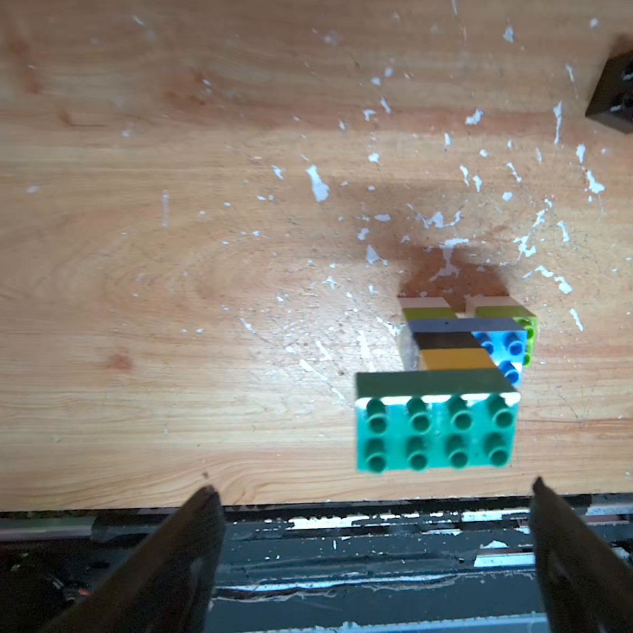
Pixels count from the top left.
Question: Tell me whether the long dark green plastic brick at pixel 451,430 is left or right of the end effector. Tell me briefly.
Answer: Looks like right.

Question: Looking down the gripper's axis, how far ahead of the tips is the long dark green plastic brick at pixel 451,430 in inches? Tell me briefly.
Answer: 1.7 in along the approach axis.

